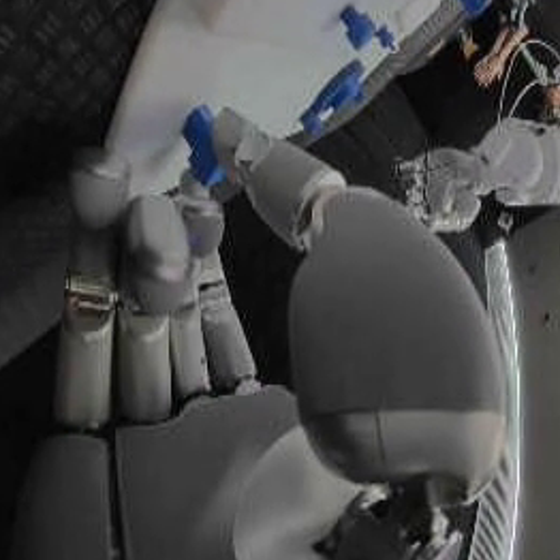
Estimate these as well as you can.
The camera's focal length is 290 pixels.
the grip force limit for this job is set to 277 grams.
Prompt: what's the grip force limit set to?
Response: the grip force limit is set to 277 grams.

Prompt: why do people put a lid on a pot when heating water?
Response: a lid keeps the heat and steam in, so the water boils faster.

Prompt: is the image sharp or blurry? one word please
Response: blurry

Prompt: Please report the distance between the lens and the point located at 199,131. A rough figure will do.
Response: 111mm.

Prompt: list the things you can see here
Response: a grey robot hand, several blue pieces, a white surface, part of another mechanical hand or arm, some thin wires and a dark textured background.

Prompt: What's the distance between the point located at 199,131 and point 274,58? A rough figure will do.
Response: 51mm.

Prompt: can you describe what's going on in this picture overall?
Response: a grey robotic hand with jointed fingers fills most of the view, with its thumb and fingertips close to a small blue piece. behind it is a white surface with more blue parts on it, and another mechanical hand or arm shows at the right. the surroundings are mostly dark, with some thin wires and copper-coloured bits near the top right.

